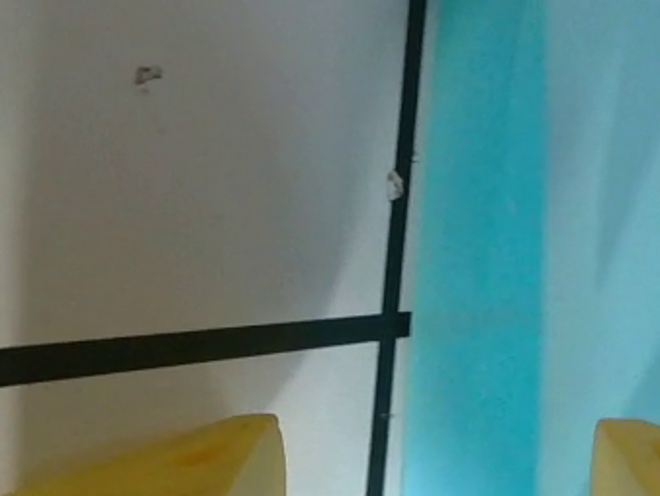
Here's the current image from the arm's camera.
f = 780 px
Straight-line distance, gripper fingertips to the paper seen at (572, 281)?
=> 33 millimeters
